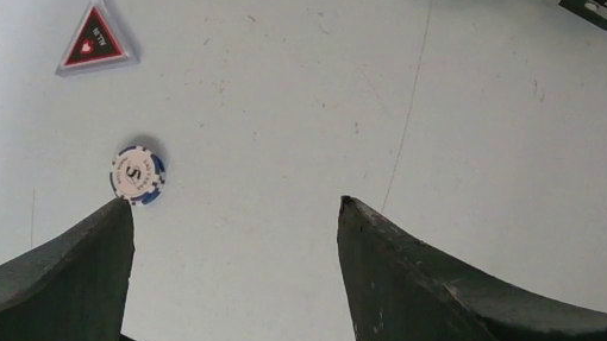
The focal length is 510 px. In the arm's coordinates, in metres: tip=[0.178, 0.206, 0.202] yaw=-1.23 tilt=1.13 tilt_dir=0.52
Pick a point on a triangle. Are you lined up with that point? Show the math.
Triangle: at (97, 46)
Spot straight below the gripper: (347, 237)
Gap right in the image ~ -0.183 m
Gap up in the image ~ 0.150 m
Image right, in the arm's axes = (cos(yaw), sin(yaw)) = (cos(-1.23), sin(-1.23)) = (0.334, -0.942)
Image up, in the arm's axes = (-sin(yaw), cos(yaw)) = (0.942, 0.334)
Move = gap right * image right + gap up * image up = -0.183 * (0.334, -0.942) + 0.150 * (0.942, 0.334) = (0.080, 0.222) m
New position = tip + move = (0.178, 0.206) + (0.080, 0.222) = (0.258, 0.428) m
Distance to move = sqrt(0.080**2 + 0.222**2) = 0.236 m
Lined up (within 0.02 m)? 0.236 >= 0.02, so no
